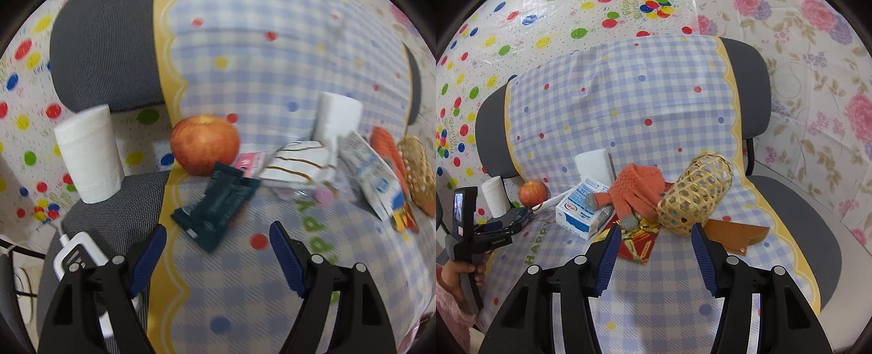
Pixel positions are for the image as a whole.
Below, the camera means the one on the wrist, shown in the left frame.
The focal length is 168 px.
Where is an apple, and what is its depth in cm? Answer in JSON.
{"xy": [206, 144], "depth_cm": 16.5}
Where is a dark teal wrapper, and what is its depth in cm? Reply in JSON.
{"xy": [217, 207], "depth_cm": 14.2}
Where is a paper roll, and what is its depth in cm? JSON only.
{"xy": [87, 153], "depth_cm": 13.4}
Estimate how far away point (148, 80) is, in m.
0.15
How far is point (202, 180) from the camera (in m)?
0.19
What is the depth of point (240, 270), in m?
0.12
